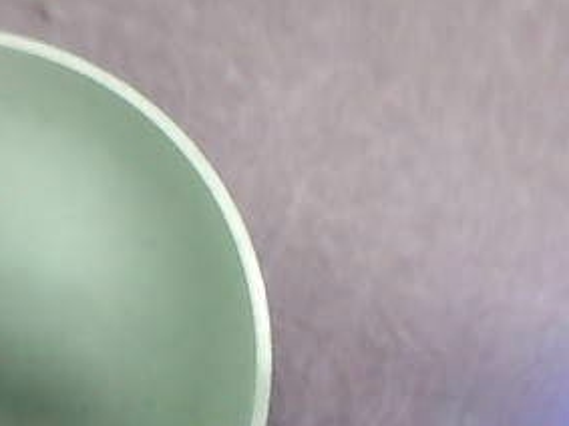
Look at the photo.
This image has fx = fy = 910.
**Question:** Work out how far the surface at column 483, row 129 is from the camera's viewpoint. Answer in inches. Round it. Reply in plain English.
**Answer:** Along the camera's viewing axis, the surface at column 483, row 129 is 13 in out.

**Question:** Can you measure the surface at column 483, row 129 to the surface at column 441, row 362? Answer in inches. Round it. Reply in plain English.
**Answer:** Taking depth into account, the surface at column 483, row 129 and the surface at column 441, row 362 are 3 in apart.

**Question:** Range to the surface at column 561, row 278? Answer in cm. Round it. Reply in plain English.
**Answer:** The surface at column 561, row 278 sits 31 cm from the camera.

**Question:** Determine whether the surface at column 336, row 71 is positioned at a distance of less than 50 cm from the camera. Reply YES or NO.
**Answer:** YES

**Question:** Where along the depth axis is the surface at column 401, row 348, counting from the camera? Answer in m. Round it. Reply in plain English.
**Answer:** The surface at column 401, row 348 sits 0.30 m from the camera.

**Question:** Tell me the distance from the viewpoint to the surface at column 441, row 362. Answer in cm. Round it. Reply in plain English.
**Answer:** Seen from the camera, the surface at column 441, row 362 lies at a depth of 30 cm.

